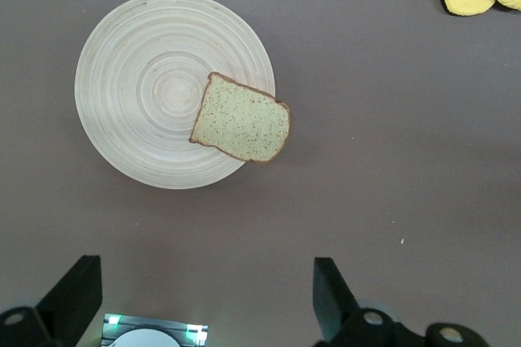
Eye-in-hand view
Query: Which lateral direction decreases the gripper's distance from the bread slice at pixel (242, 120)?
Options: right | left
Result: right
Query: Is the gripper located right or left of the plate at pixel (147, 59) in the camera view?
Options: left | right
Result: right
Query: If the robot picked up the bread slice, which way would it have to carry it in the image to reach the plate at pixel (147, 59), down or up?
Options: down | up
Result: up
